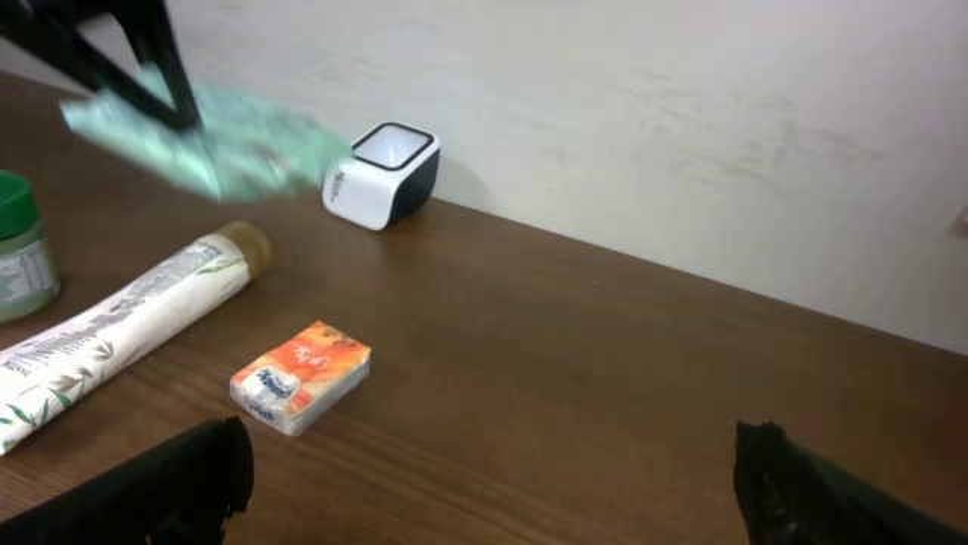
Taking the pale green packet as reference, the cream tube appears on the left side in the photo.
Horizontally in the image, the pale green packet is, relative to the green-lidded jar, to the right.
Toward the green-lidded jar, the pale green packet must move in the image in this vertical direction: down.
the on-screen vertical direction for getting the cream tube to the pale green packet is up
